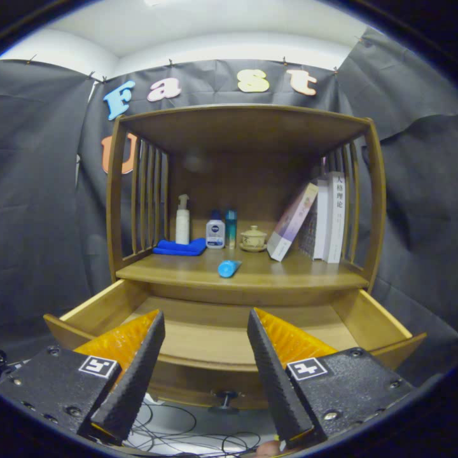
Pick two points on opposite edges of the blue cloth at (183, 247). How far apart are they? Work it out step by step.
Actual size ≈ 15.2 cm
Edge pixels: (153, 249), (204, 246)
Apparent size = sqrt((204 - 153)^2 + (249 - 246)^2) = 51 px
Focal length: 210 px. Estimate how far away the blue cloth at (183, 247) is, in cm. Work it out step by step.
Distance = focal length * actual size / apparent size = 210 * 15.2 / 51 = 62.6 cm
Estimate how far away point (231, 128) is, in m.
0.439
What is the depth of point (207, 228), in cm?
65.3
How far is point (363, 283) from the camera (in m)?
0.311
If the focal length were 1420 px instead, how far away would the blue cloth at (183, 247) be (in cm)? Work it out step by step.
Distance = focal length * actual size / apparent size = 1420 * 15.2 / 51 = 423.2 cm
